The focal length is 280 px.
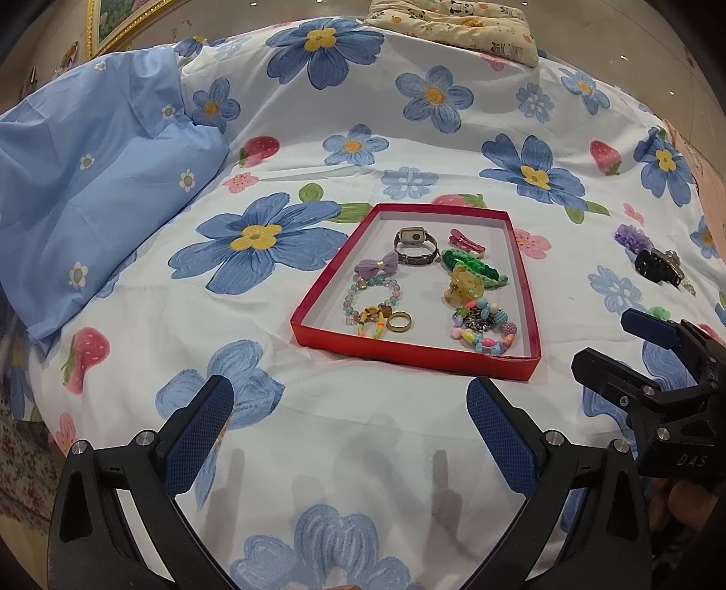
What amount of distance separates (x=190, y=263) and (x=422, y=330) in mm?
340

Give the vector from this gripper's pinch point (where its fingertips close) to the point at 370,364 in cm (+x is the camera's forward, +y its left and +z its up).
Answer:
(7.7, -1.6, -1.5)

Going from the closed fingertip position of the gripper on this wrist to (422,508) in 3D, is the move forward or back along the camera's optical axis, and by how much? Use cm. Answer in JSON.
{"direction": "back", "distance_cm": 2.0}

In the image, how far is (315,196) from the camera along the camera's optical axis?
49.7 cm

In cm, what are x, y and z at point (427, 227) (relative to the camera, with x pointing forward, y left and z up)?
(40.2, -11.6, 10.8)

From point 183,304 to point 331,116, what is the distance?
0.53 m

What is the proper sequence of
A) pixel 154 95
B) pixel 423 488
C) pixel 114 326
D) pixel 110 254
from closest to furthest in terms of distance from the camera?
pixel 423 488, pixel 114 326, pixel 110 254, pixel 154 95

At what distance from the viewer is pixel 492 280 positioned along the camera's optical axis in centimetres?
27.4

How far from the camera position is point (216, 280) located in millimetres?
337

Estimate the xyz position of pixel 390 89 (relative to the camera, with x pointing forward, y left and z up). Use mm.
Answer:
(488, -90, 463)

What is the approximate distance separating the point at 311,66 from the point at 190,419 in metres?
0.69

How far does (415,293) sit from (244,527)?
26.0 cm

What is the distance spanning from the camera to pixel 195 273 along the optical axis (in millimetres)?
353

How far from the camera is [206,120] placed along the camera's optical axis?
1.906 feet

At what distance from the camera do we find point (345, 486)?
4.75 inches

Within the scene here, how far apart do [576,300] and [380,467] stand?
0.28 meters

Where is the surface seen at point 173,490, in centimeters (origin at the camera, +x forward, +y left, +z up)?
(5.4, 5.1, -5.5)

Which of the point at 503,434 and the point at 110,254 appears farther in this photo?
the point at 110,254

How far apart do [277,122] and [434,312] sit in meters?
0.59

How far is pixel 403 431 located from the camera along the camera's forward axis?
5.57 inches

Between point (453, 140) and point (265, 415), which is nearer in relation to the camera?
point (265, 415)

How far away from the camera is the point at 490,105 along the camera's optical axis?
19.04 inches

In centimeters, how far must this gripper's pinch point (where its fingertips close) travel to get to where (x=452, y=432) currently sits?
7.1

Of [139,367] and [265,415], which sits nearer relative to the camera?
[265,415]

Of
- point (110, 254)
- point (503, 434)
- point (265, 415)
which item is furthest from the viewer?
point (110, 254)

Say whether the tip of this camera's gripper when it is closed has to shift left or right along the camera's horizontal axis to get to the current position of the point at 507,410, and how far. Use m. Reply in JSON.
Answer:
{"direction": "right", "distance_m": 0.054}

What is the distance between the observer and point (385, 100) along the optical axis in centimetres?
50.7
